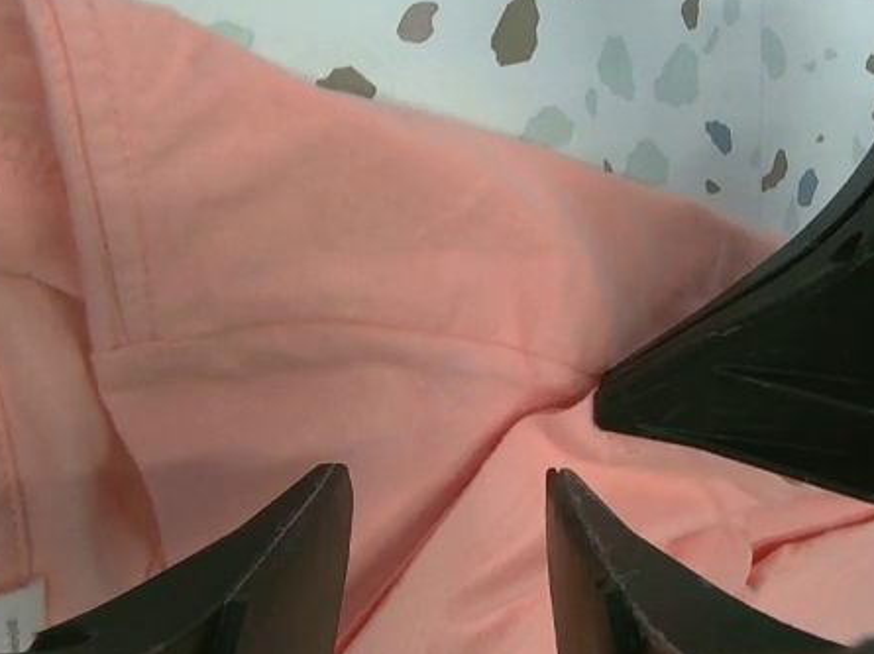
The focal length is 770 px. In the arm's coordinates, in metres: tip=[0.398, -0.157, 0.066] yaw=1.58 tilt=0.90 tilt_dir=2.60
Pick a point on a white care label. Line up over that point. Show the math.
White care label: at (0, 623)
Where the gripper would land: (334, 433)
Error right in the picture ≈ -0.073 m
Error up in the picture ≈ -0.028 m
Picture right, in the arm's axes = (cos(yaw), sin(yaw)) = (cos(1.58), sin(1.58)) = (-0.009, 1.000)
Picture up, in the arm's axes = (-sin(yaw), cos(yaw)) = (-1.000, -0.009)
Move = error right · picture right + error up · picture up = -0.073 · (-0.009, 1.000) + (-0.028) · (-1.000, -0.009) = (0.029, -0.073) m
New position = tip + move = (0.398, -0.157) + (0.029, -0.073) = (0.427, -0.230) m
Length of the move = √(0.029² + (-0.073)²) = 0.079 m
Already lined up (within 0.02 m)? 0.079 ≥ 0.02, so no
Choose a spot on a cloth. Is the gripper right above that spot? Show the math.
Cloth: at (167, 275)
Where the gripper would land: (334, 433)
Error right in the picture ≈ -0.042 m
Error up in the picture ≈ 0.039 m
Picture right, in the arm's axes = (cos(yaw), sin(yaw)) = (cos(1.58), sin(1.58)) = (-0.009, 1.000)
Picture up, in the arm's axes = (-sin(yaw), cos(yaw)) = (-1.000, -0.009)
Move = error right · picture right + error up · picture up = -0.042 · (-0.009, 1.000) + 0.039 · (-1.000, -0.009) = (-0.039, -0.042) m
New position = tip + move = (0.398, -0.157) + (-0.039, -0.042) = (0.359, -0.199) m
Length of the move = √((-0.039)² + (-0.042)²) = 0.057 m
Lined up (within 0.02 m)? 0.057 ≥ 0.02, so no
